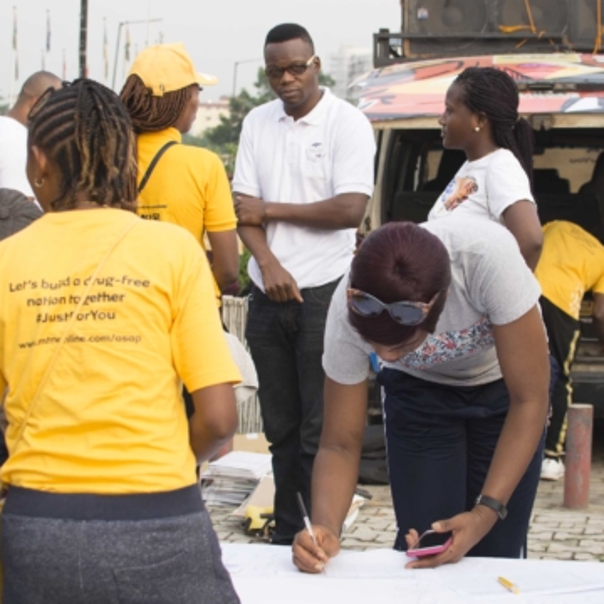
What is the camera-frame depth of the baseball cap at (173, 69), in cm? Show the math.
Opposite edges: (129, 69), (217, 80)
Real size parallel to the image plane ≈ 22.2 cm
Size in the image = √((217 - 129)² + (80 - 69)²) = 89 px
Focal length ≈ 1670 px
Distance = focal length · real size / size in the image = 1670 · 22.2 / 89 = 416.6 cm
